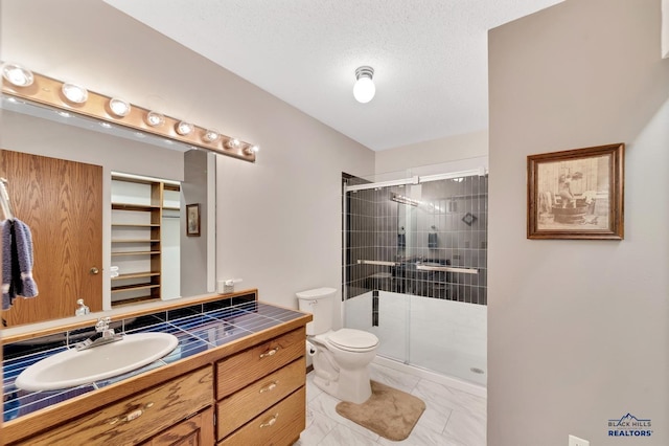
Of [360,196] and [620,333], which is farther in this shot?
[360,196]

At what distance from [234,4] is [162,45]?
540mm

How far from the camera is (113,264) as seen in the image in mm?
1631

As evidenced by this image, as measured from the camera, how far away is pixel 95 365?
54.4 inches

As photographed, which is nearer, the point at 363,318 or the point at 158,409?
the point at 158,409

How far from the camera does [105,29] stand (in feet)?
5.19

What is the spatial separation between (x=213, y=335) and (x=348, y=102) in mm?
2002

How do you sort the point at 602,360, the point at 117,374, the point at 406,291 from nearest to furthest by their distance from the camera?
the point at 117,374 → the point at 602,360 → the point at 406,291

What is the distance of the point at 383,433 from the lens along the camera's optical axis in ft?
6.60

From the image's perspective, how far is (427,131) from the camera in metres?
3.22

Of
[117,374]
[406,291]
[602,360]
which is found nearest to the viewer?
[117,374]

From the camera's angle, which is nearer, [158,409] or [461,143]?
[158,409]

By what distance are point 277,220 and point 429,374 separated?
74.4 inches

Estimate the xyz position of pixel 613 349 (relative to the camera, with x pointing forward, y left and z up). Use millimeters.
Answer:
(1391, -1258, -569)

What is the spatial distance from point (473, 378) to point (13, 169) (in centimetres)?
325

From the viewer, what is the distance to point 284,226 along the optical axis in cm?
256

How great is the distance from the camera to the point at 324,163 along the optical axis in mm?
3043

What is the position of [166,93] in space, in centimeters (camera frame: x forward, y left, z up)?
(182, 99, 76)

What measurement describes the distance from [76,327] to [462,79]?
2731 mm

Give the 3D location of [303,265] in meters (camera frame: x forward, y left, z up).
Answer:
(2.75, 0.28, -0.38)

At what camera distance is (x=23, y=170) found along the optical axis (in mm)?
1372

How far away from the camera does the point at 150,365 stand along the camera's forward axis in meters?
1.25

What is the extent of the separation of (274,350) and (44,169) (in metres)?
1.41
